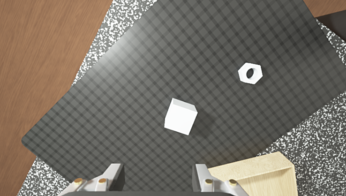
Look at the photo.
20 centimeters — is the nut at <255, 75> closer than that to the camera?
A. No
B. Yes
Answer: A
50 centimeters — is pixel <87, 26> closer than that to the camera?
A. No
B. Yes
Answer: A
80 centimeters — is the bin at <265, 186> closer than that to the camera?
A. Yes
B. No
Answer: A
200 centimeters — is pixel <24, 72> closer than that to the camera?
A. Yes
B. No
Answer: A
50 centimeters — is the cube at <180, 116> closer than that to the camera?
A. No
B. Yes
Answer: B
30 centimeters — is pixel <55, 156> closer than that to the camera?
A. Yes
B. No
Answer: B
